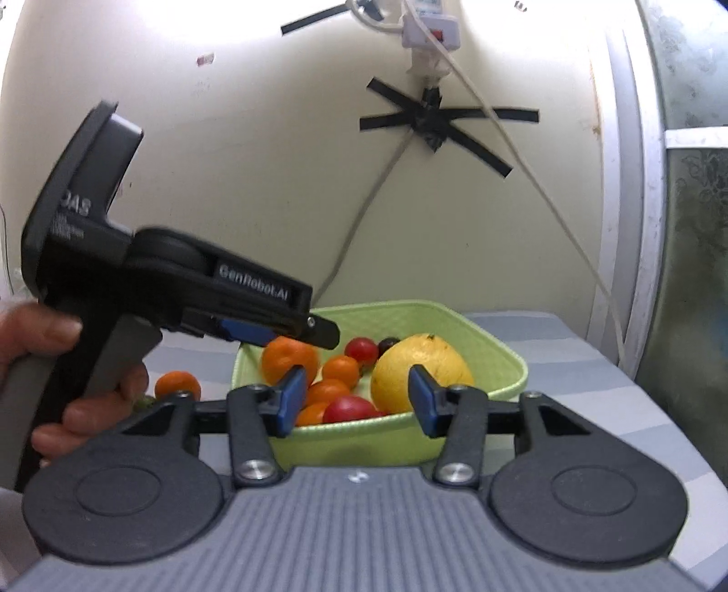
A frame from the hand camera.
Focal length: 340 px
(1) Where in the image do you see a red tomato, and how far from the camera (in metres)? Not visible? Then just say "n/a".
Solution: [347, 408], 0.171 meters
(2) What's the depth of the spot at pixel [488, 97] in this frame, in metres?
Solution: 0.358
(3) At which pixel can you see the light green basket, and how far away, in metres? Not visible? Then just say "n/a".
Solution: [496, 350], 0.215 meters
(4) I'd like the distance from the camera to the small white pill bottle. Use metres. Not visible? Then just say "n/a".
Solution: n/a
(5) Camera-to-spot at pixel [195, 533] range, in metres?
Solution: 0.037
